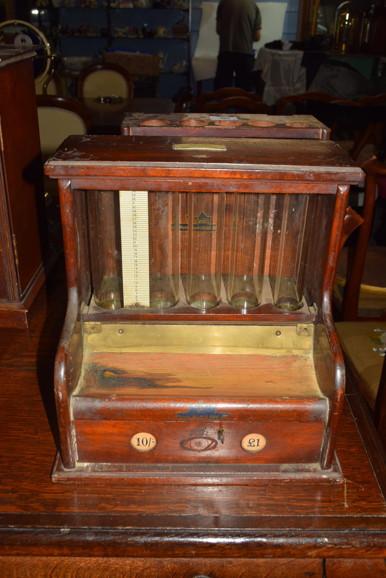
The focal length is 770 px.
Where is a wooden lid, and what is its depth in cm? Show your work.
Position in the image: (202, 160)
Edge pixels: (54, 155), (355, 162)
Span in the image = √((355 - 54)² + (162 - 155)²) = 301 px
Actual span ≈ 31.8 cm
Distance = focal length · actual span / span in the image = 770 · 31.8 / 301 = 81.3 cm
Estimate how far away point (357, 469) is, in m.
0.88
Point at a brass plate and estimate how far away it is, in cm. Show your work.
Position in the image: (202, 339)
Edge pixels: (84, 337), (313, 339)
Span in the image = √((313 - 84)² + (339 - 337)²) = 229 px
Actual span ≈ 27.3 cm
Distance = focal length · actual span / span in the image = 770 · 27.3 / 229 = 91.8 cm
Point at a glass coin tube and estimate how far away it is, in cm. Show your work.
Position in the image: (293, 250)
Edge pixels: (286, 310), (300, 193)
Span in the image = √((300 - 286)² + (310 - 193)²) = 118 px
Actual span ≈ 14.2 cm
Distance = focal length · actual span / span in the image = 770 · 14.2 / 118 = 92.7 cm
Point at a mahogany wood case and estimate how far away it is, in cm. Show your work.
Position in the image: (193, 346)
Edge pixels: (193, 482), (213, 138)
Span in the image = √((213 - 193)² + (482 - 138)²) = 345 px
Actual span ≈ 38.3 cm
Distance = focal length · actual span / span in the image = 770 · 38.3 / 345 = 85.5 cm
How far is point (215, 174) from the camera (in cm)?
79.9
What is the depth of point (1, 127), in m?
1.00
